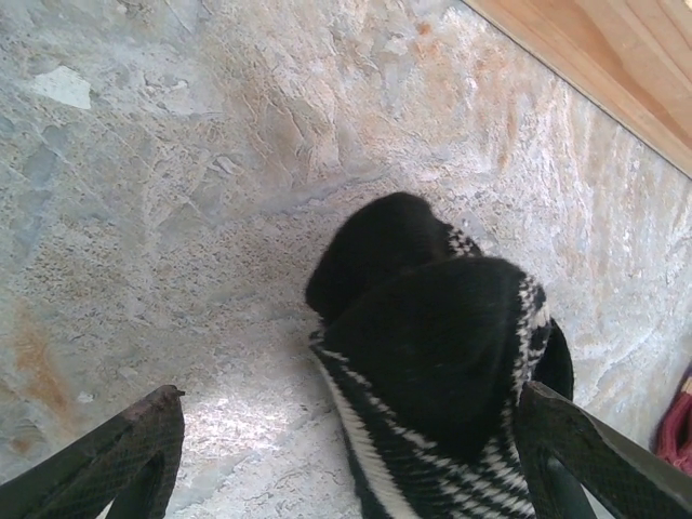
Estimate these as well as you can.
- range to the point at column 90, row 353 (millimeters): 104
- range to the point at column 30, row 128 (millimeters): 94
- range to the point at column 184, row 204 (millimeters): 111
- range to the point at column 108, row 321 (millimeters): 106
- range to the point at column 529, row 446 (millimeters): 89
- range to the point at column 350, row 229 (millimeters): 131
